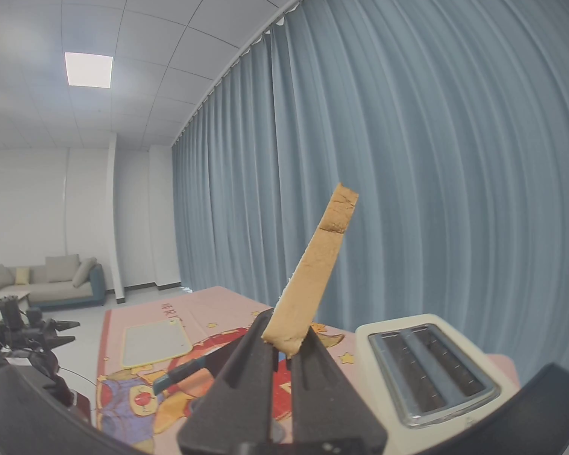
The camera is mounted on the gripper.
**Which object lies further away from the lens, the point at (217, 103) or the point at (340, 105)?**
the point at (217, 103)

**Which lies at the greater depth: the point at (147, 208) or the point at (209, 82)?**
the point at (147, 208)

**Distance of the point at (278, 85) from the lens?**
1.23 meters

**the point at (166, 150) further from lens than the point at (203, 87)**
yes

**I'm wondering how far the point at (166, 150) is from the point at (278, 85).**
3.25 meters

